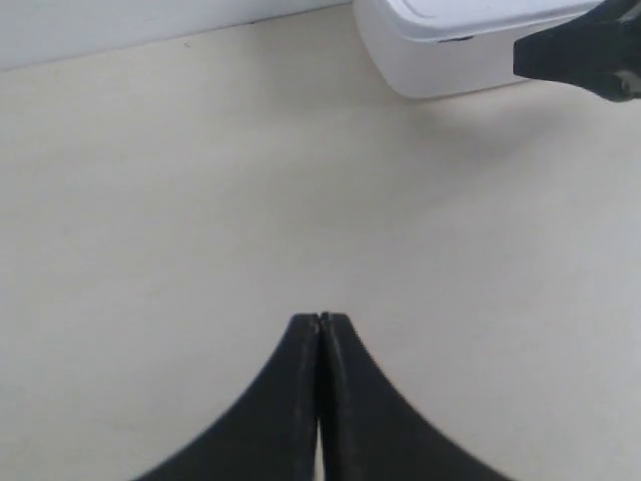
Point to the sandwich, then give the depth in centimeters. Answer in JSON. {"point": null, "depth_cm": null}
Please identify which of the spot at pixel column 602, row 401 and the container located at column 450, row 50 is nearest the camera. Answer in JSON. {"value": "spot at pixel column 602, row 401"}
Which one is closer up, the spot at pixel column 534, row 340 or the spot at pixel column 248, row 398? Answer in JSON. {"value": "spot at pixel column 248, row 398"}
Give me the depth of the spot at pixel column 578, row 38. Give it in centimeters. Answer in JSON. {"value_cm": 23.2}
